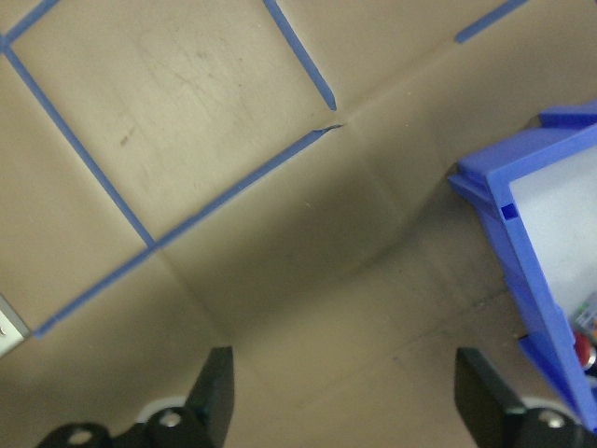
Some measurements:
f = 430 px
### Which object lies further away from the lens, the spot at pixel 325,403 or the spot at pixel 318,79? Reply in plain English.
Between the spot at pixel 325,403 and the spot at pixel 318,79, the object deeper in the scene is the spot at pixel 325,403.

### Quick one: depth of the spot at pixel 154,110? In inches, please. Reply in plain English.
Seen from the camera, the spot at pixel 154,110 lies at a depth of 17 inches.

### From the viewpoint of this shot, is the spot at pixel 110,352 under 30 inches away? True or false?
true

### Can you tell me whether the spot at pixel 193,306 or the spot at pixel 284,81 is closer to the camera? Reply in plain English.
Of the spot at pixel 193,306 and the spot at pixel 284,81, the lower depth value goes to the spot at pixel 284,81.

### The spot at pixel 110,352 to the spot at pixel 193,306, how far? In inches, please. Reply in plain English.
As the crow flies, the spot at pixel 110,352 to the spot at pixel 193,306 is 5 inches.

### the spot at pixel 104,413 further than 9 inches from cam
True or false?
true

